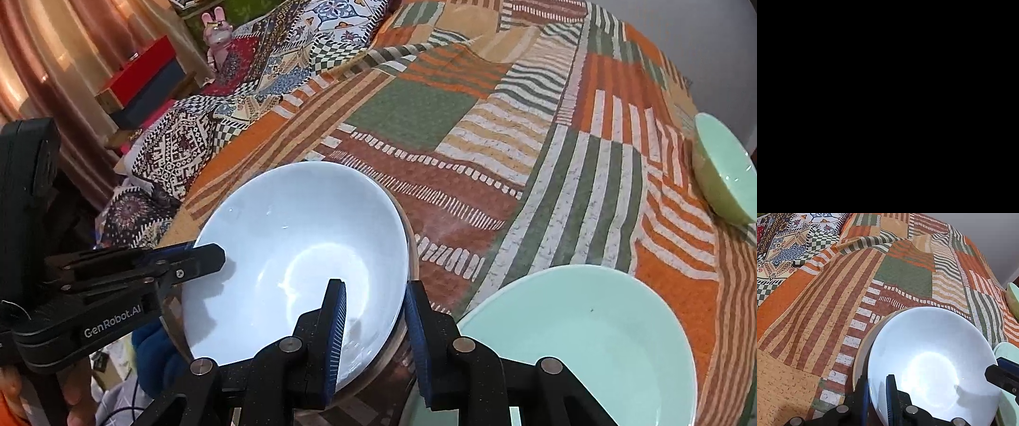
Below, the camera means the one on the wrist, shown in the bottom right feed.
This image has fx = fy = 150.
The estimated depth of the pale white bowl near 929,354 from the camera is 16.7 centimeters.
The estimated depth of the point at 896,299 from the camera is 24.5 centimeters.
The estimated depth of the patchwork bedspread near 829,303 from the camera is 20.9 centimeters.
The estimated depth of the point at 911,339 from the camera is 15.6 centimeters.
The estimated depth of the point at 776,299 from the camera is 22.2 centimeters.
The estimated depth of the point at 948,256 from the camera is 42.9 centimeters.
